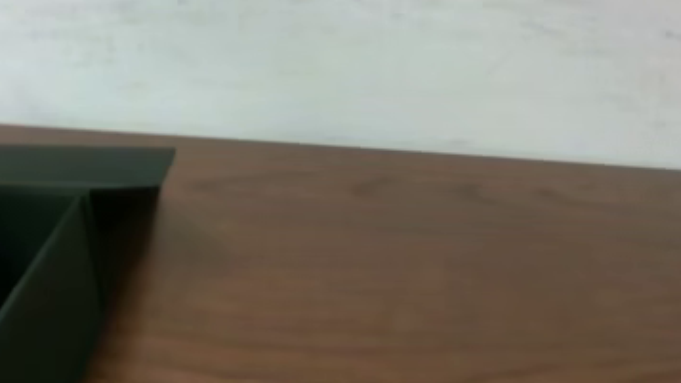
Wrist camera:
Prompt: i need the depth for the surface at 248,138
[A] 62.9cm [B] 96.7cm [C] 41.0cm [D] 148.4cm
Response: [A] 62.9cm

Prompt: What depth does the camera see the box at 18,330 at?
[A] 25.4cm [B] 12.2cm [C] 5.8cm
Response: [A] 25.4cm

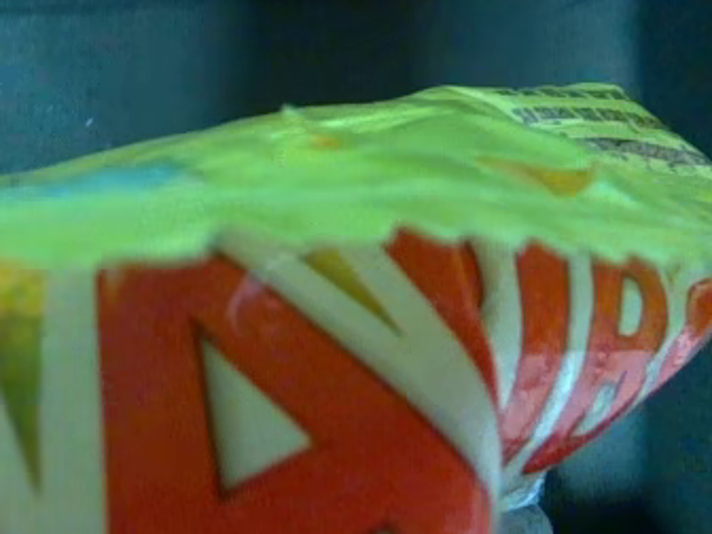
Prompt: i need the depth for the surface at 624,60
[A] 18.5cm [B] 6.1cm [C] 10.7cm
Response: [A] 18.5cm

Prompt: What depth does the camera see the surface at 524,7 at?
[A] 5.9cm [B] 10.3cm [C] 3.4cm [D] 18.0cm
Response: [D] 18.0cm

